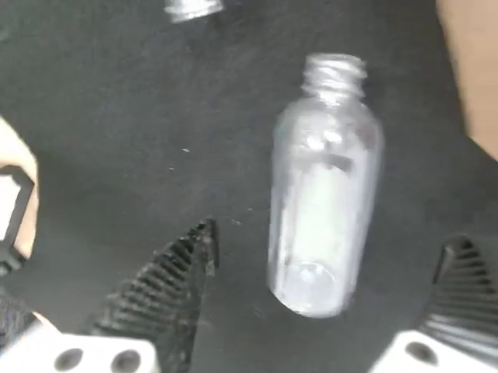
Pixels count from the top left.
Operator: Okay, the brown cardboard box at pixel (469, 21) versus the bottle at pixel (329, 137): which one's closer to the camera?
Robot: the brown cardboard box
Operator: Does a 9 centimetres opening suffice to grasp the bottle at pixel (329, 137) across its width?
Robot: yes
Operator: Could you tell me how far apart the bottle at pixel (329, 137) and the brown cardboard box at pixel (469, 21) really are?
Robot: 6.9 centimetres
